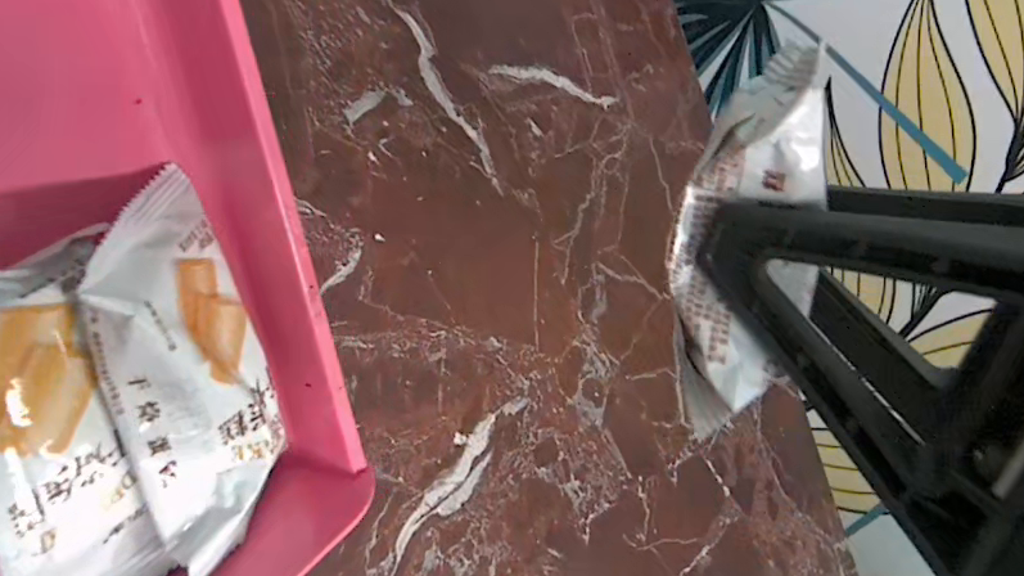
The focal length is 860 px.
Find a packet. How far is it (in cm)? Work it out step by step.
Position in the image: (179, 358)
Opposite edges: (120, 216), (244, 529)
Size in the image = sqrt((244 - 120)**2 + (529 - 216)**2) = 337 px
True size ~ 7.7 cm
Depth = focal length * true size / size in the image = 860 * 7.7 / 337 = 19.6 cm
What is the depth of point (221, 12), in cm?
20.6
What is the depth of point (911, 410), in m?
0.193
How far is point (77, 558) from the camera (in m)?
0.197
